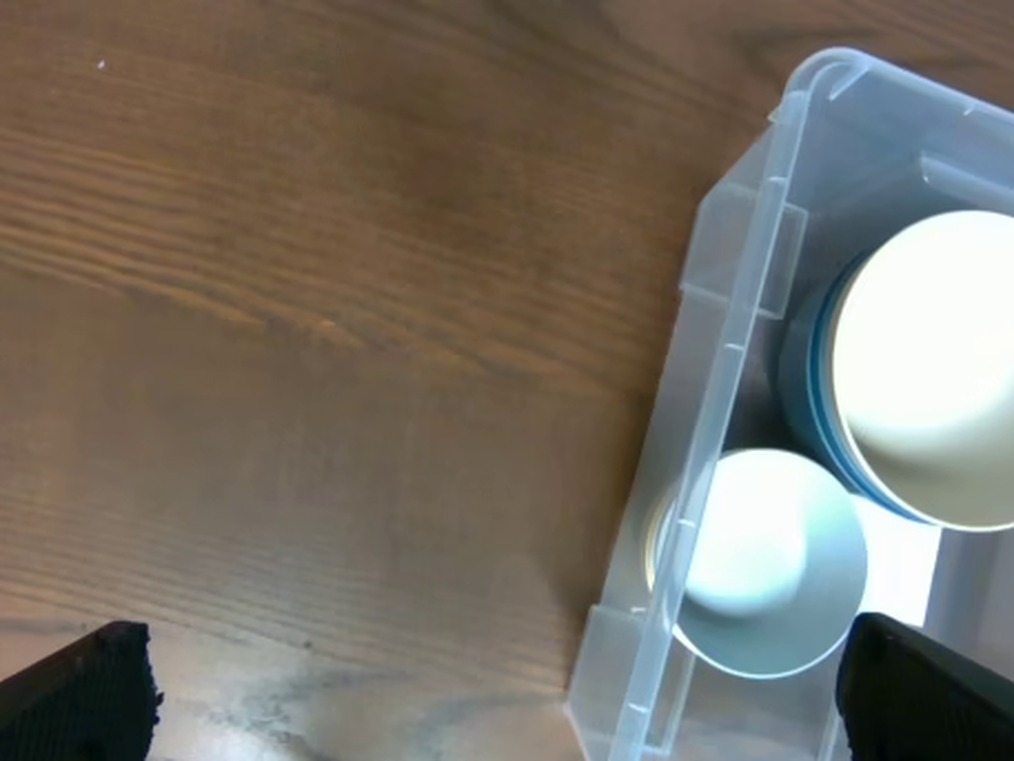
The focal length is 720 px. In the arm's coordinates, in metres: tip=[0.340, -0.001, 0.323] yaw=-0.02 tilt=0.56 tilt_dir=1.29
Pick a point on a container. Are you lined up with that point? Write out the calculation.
Container: at (884, 151)
Spot straight below the gripper: (383, 502)
Offset right in the picture ≈ 0.260 m
Offset up in the picture ≈ 0.193 m
Picture right, in the arm's axes = (cos(yaw), sin(yaw)) = (cos(-0.02), sin(-0.02)) = (1.000, -0.020)
Picture up, in the arm's axes = (-sin(yaw), cos(yaw)) = (0.020, 1.000)
Move = offset right × picture right + offset up × picture up = 0.260 × (1.000, -0.020) + 0.193 × (0.020, 1.000) = (0.264, 0.188) m
Goal = tip + move = (0.340, -0.001) + (0.264, 0.188) = (0.604, 0.187) m
Length of the move = √(0.264² + 0.188²) = 0.324 m
Lined up (within 0.02 m)? 0.324 ≥ 0.02, so no
